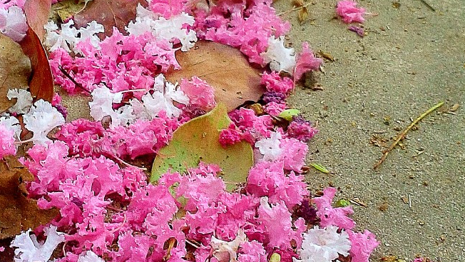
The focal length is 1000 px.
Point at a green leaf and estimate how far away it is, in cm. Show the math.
Position in the image: (205, 150)
Opposite edges: (158, 150), (252, 150)
Size in the image = 252 − 158 = 94 px
Real size ≈ 3.7 cm
Depth = focal length × real size / size in the image = 1000 × 3.7 / 94 = 39.4 cm
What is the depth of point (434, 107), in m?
0.416
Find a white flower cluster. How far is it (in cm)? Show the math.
Position in the image: (138, 105)
Opposite edges: (90, 108), (188, 98)
Size in the image = √((188 − 90)² + (108 − 98)²) = 99 px
Real size ≈ 4.0 cm
Depth = focal length × real size / size in the image = 1000 × 4.0 / 99 = 40.4 cm
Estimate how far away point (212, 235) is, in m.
0.378
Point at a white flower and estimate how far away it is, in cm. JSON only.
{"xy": [322, 254], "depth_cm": 37.0}
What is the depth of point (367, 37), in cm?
43.9
